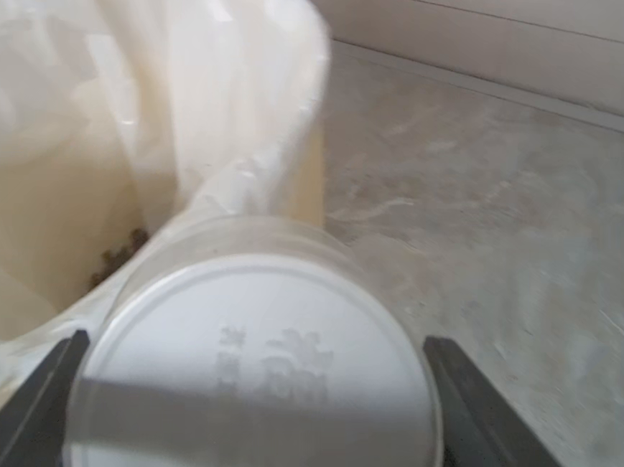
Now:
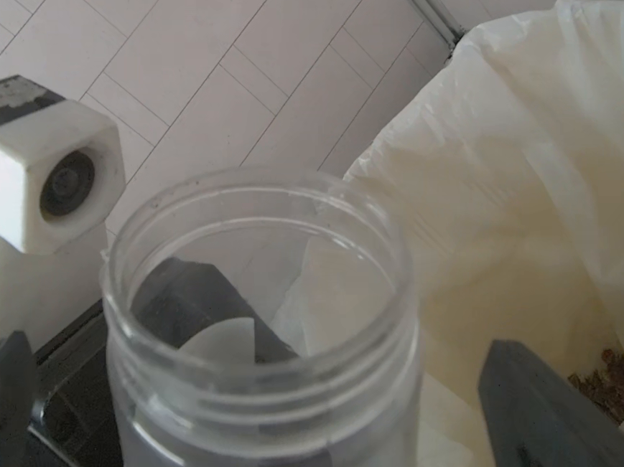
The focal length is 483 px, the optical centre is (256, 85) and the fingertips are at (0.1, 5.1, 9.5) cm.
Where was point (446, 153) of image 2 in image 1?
[16, 26]
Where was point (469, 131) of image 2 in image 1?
[41, 9]
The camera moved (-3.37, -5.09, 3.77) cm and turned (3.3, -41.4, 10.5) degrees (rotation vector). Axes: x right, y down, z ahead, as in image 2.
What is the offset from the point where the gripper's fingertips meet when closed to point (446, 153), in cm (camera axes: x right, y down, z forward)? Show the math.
Same point in image 1: (16, 26)
Lens distortion: small, but non-square pixels can throw off triangulation
Depth by eye: about 32.3 cm
Right of the camera: about 12.8 cm
Down from the camera: about 4.2 cm
From the fingertips = (right, down, depth) - fingertips = (12.8, 4.2, 32.3) - (0.1, 5.1, 9.5) = (12.7, -0.9, 22.8) cm
Would closing now pinch that exact spot? no
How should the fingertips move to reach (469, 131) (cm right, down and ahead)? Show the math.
Same point in image 1: (41, 9)
Lens distortion: small, but non-square pixels can throw off triangulation
Depth by eye: about 31.4 cm
Right of the camera: about 13.9 cm
Down from the camera: about 2.8 cm
From the fingertips = (right, down, depth) - fingertips = (13.9, 2.8, 31.4) - (0.1, 5.1, 9.5) = (13.8, -2.3, 21.9) cm
Would closing now pinch that exact spot? no
